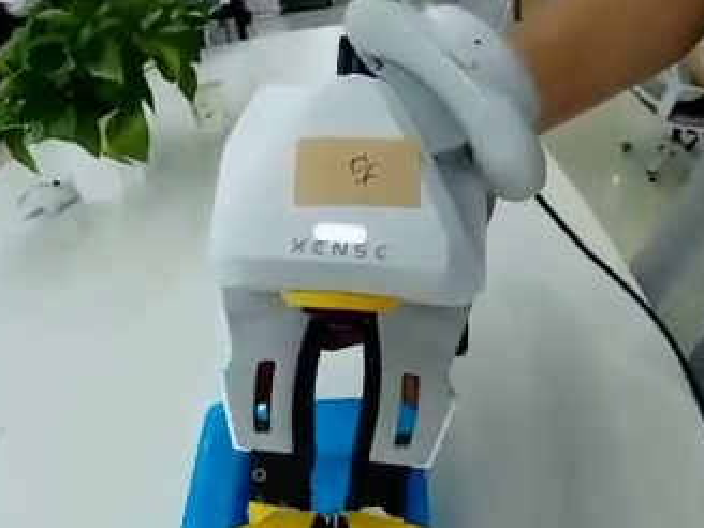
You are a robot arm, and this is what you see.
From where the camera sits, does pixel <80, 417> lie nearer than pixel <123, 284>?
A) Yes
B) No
A
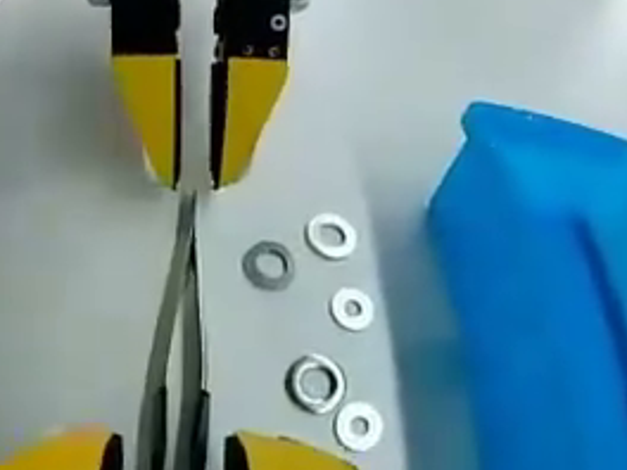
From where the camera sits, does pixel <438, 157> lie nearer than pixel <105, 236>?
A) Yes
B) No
B
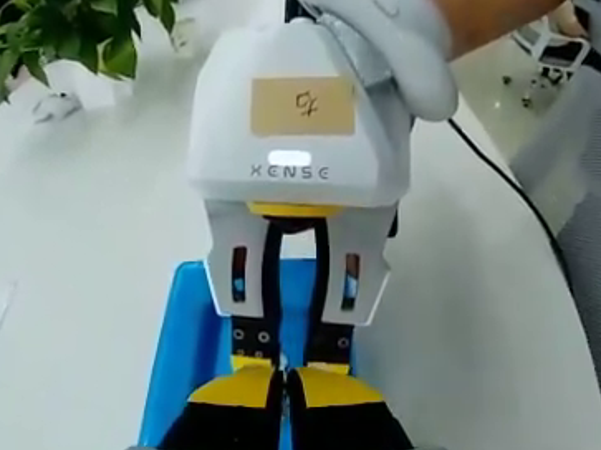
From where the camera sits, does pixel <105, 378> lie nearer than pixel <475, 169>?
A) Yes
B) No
A
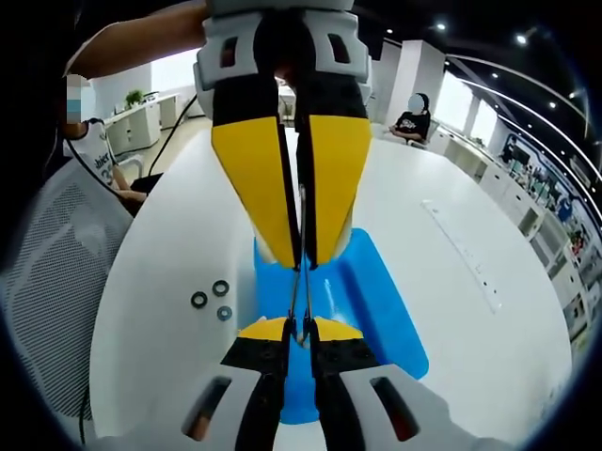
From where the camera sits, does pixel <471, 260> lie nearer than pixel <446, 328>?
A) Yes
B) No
B
